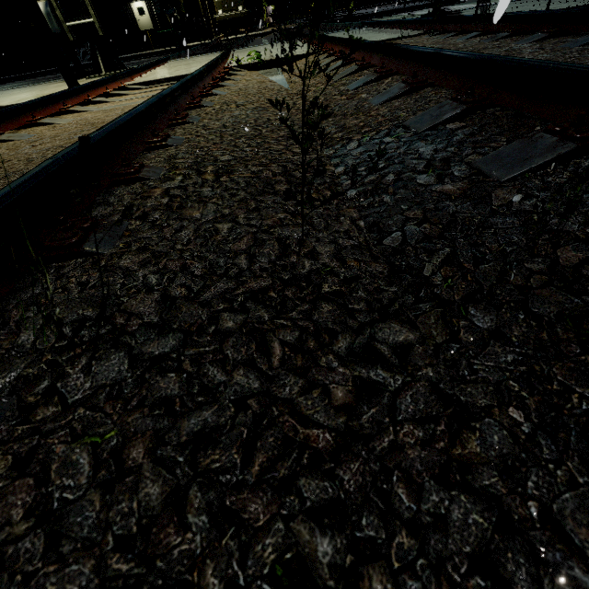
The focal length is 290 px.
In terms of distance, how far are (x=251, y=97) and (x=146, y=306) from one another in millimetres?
3398

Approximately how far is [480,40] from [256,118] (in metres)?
3.73

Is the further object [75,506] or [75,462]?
[75,462]

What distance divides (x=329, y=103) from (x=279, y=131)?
798 mm

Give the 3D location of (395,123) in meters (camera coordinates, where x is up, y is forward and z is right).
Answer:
(1.07, 1.85, 0.63)

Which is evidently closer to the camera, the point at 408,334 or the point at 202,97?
the point at 408,334

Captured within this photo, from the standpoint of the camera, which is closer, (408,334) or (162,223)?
(408,334)

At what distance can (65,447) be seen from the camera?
1.78 ft

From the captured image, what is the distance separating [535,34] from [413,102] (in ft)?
9.24

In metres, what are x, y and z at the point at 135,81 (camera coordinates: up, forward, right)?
(4.33, 5.99, -3.23)

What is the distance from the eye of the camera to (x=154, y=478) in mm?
512

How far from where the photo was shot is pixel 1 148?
274 centimetres

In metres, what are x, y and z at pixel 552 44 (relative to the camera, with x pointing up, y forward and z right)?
(2.52, 2.96, 2.60)

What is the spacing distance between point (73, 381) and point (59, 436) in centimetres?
12

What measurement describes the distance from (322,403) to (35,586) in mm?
503

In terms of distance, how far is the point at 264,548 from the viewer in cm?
45

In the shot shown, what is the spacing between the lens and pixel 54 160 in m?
1.19

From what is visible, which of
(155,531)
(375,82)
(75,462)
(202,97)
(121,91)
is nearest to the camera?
(155,531)

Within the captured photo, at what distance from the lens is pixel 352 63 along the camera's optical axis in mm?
3770

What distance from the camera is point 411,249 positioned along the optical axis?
102cm

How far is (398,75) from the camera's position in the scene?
2.66 meters

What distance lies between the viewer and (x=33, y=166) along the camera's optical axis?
210 centimetres

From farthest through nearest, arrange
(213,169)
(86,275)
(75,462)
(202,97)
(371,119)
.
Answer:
(202,97)
(371,119)
(213,169)
(86,275)
(75,462)
